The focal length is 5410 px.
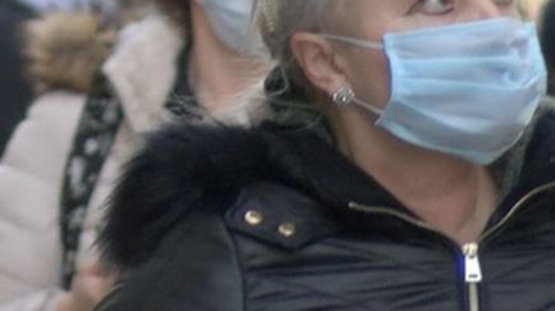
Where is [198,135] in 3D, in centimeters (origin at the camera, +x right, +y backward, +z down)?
(-9, -607, -2)

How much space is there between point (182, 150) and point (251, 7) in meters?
0.38

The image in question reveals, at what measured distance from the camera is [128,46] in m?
8.29

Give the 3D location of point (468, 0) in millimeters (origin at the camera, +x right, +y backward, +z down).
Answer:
(212, -6016, -172)

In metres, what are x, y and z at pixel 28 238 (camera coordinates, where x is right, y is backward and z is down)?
(-0.38, -8.16, 0.13)

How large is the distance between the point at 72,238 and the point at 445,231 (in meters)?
2.18

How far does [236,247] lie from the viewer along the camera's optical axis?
19.4ft

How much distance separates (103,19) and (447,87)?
296cm

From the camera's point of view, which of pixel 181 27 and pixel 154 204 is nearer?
pixel 154 204

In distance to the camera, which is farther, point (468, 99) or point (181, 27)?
point (181, 27)

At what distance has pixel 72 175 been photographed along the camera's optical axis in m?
8.13

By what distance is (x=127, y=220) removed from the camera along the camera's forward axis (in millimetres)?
6061

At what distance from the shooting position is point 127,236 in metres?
6.05

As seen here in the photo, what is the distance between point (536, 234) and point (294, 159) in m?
0.28

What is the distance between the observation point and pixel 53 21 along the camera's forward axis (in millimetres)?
8479

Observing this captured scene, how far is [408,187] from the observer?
6.08m

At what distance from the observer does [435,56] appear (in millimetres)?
5945

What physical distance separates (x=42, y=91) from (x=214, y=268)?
8.54ft

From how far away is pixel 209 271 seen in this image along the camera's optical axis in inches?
232

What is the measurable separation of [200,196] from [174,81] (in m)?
2.23

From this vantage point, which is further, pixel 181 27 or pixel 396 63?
pixel 181 27
